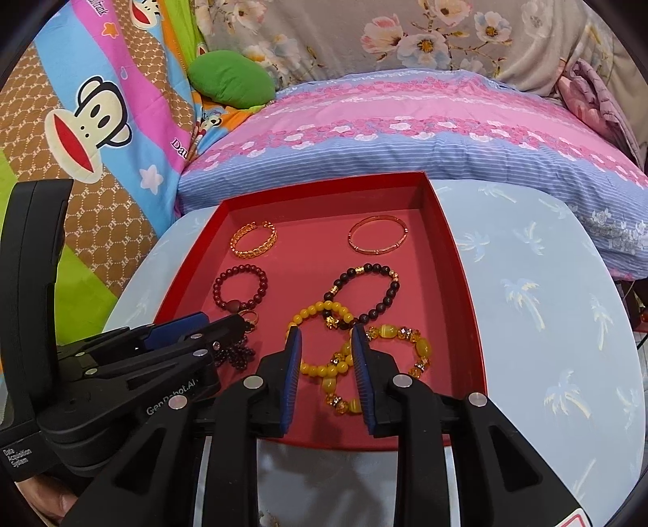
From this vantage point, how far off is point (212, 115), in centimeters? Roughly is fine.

Its depth is about 61 centimeters.

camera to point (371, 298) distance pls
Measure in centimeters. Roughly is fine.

Its depth is about 21 centimeters.

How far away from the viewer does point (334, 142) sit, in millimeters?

About 360 millimeters.

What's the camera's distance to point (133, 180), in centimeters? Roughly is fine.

It's roughly 33 centimeters from the lens.

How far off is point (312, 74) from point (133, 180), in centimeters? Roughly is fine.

approx 91 centimeters

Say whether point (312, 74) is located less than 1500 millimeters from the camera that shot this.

yes

